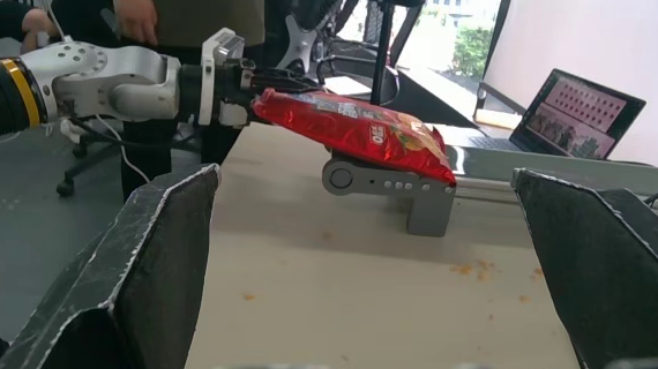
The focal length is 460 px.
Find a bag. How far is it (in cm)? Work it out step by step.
Pixel: (378, 135)
Edges: (256, 100), (444, 155)
Apparent size = √((444 − 256)² + (155 − 100)²) = 196 px
Real size ≈ 19.2 cm
Depth = focal length × real size / apparent size = 460 × 19.2 / 196 = 45.1 cm
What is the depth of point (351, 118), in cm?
42.7
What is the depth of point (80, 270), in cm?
6.1
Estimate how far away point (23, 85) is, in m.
0.362
